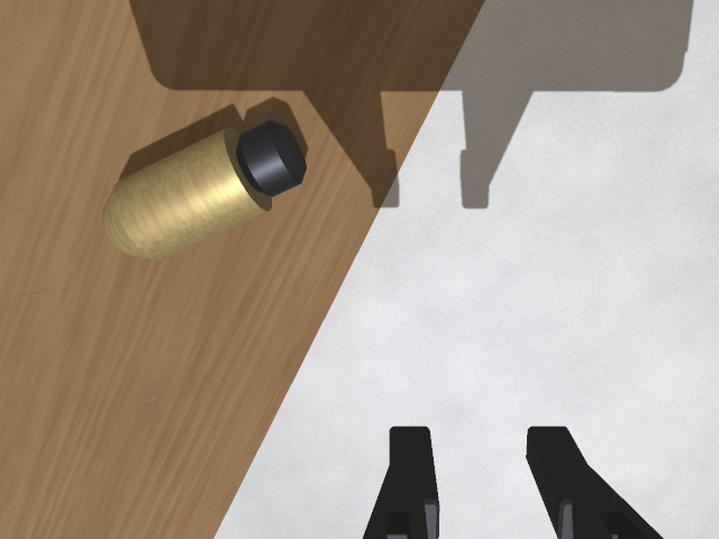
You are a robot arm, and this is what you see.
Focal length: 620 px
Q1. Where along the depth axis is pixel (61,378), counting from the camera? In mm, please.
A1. Around 204 mm

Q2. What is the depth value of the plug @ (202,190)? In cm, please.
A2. Around 15.8 cm

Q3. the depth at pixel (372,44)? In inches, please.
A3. Around 6.6 in

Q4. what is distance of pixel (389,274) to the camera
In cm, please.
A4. Around 18.6 cm

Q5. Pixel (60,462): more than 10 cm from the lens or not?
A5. Yes

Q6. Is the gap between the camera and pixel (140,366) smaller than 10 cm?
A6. No

